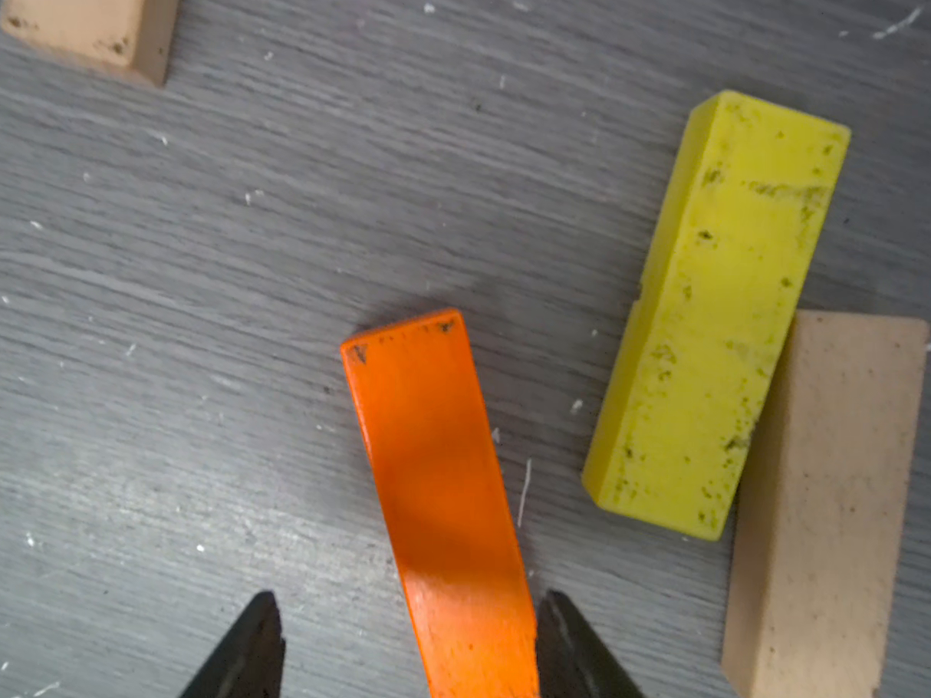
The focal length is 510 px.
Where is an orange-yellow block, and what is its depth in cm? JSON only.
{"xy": [407, 364], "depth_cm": 11.7}
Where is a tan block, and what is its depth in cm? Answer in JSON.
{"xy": [821, 498], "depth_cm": 11.7}
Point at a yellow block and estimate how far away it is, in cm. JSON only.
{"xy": [760, 159], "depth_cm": 11.0}
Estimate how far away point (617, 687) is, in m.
0.069
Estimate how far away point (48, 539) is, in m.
0.138
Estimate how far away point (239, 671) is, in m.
0.073
